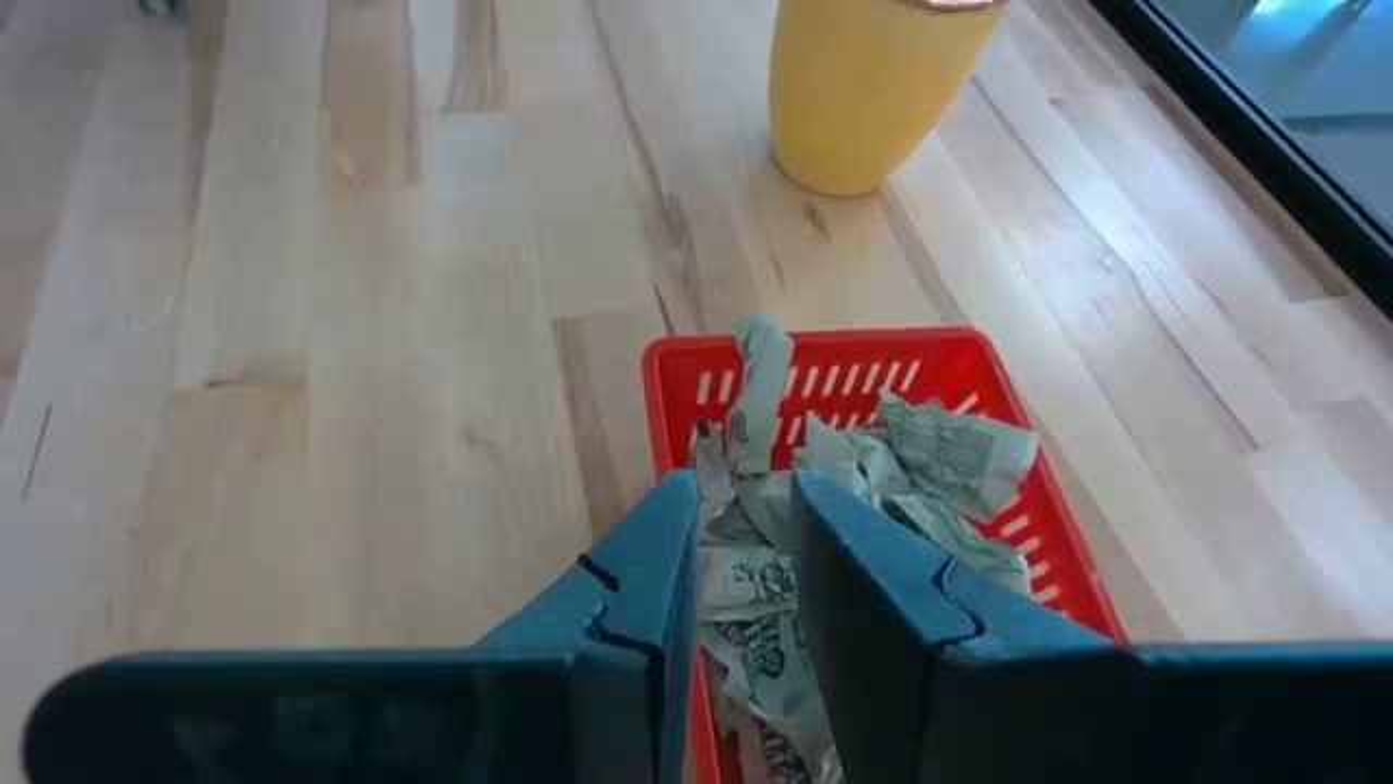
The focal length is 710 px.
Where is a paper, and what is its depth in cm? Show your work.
Pixel: (965, 456)
Edges: (890, 437), (1020, 480)
Span in the image = √((1020 - 890)² + (480 - 437)²) = 137 px
True span ≈ 3.9 cm
Depth = focal length × true span / span in the image = 710 × 3.9 / 137 = 20.2 cm
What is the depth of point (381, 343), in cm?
26.0
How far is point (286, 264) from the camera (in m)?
0.273
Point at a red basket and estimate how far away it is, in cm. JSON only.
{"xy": [921, 362], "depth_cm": 23.1}
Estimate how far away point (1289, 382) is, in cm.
31.5
